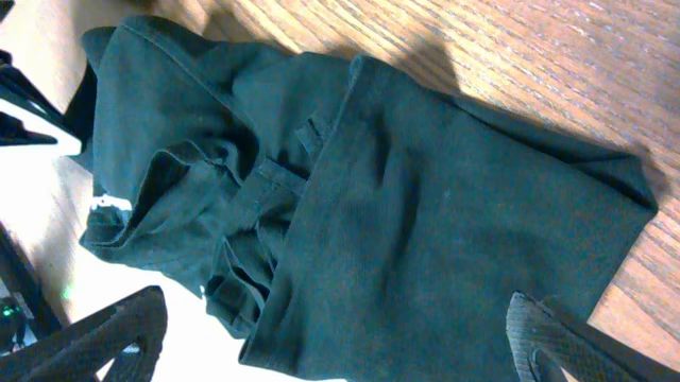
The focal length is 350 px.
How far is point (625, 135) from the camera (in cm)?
16.6
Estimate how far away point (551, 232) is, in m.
0.179
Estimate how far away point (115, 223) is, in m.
0.267
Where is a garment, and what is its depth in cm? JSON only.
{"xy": [357, 202], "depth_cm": 20.1}
